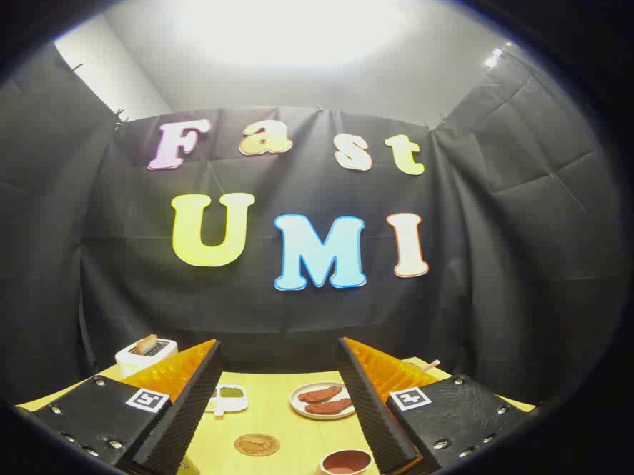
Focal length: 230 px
Q: At what distance from the camera does the worktop at 275,421 appear? [centimetres]
A: 37.7
Q: Which is closer to where the photo was taken from, the point at 269,298 or the point at 304,96?
A: point at 269,298
Q: Camera distance of the point at 100,153? [centimetres]
A: 70.1
Q: Tell me which of the point at 169,346 and the point at 459,150 is more distant from the lens.
A: point at 459,150
Q: Tell me how far into the scene the point at 103,323 sits, measured from the camera. [centimetres]
A: 57.8
Q: How far into the scene is the point at 117,348, counting from the camera? [centimetres]
A: 56.9
